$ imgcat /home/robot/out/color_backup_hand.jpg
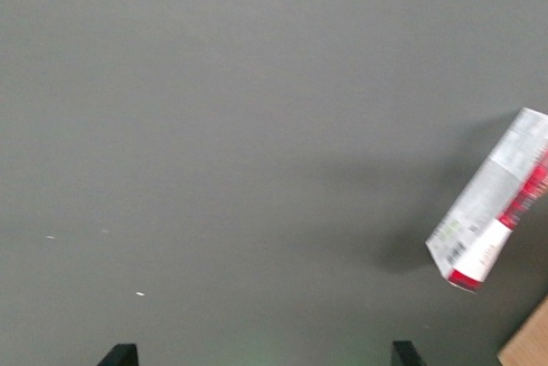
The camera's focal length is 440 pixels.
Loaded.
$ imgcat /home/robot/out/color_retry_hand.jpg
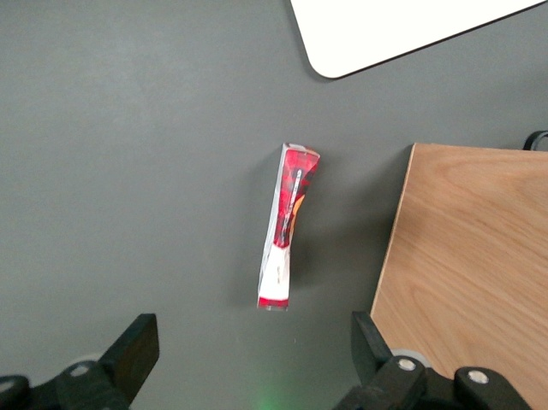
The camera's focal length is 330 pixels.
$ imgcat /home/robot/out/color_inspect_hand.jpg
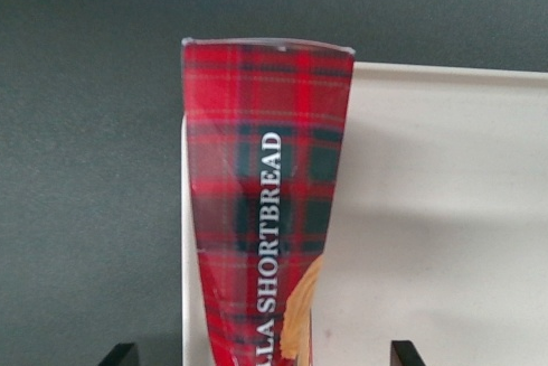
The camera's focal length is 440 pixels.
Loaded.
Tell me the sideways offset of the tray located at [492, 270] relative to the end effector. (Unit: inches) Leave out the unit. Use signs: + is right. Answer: 4.5
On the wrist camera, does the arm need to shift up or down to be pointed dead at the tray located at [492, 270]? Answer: up
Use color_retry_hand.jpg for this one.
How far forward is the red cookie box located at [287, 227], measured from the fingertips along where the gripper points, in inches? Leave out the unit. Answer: 9.4
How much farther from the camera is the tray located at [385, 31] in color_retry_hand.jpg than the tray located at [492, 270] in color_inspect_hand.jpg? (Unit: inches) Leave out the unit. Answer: 8.9
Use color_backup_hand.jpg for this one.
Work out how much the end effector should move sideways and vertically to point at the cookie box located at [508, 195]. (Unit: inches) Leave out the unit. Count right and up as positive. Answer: (9.8, 0.5)
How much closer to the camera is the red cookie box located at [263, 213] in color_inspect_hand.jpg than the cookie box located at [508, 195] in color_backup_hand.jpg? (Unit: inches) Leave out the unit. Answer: 14.7
